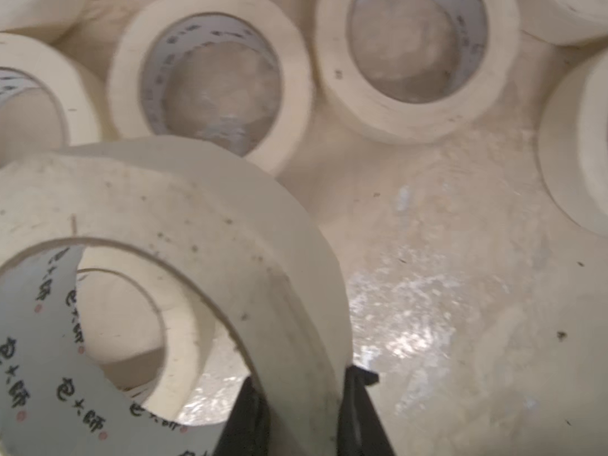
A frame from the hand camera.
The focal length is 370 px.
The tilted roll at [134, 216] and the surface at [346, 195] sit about 18.3 centimetres from each other.
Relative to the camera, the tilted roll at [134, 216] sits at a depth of 7.8 centimetres.
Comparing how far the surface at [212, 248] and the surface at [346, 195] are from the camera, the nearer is the surface at [212, 248].
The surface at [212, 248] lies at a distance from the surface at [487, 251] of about 22.6 centimetres.
